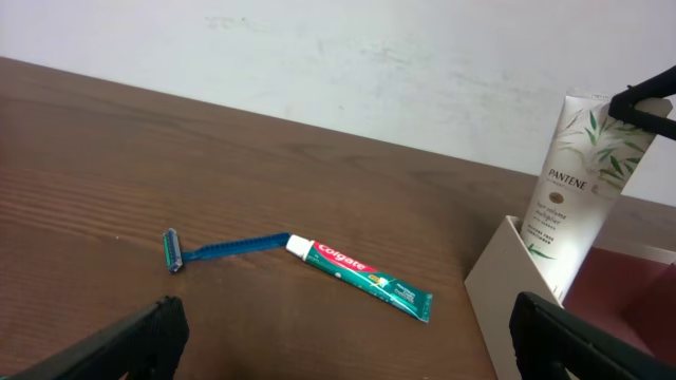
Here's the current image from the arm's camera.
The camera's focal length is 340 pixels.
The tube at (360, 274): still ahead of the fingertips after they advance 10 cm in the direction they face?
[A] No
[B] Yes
[B] Yes
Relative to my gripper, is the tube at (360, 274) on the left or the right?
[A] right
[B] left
[A] right
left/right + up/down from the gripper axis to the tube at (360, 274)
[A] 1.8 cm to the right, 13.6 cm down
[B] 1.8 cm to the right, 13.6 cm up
[A] 1.8 cm to the right, 13.6 cm down
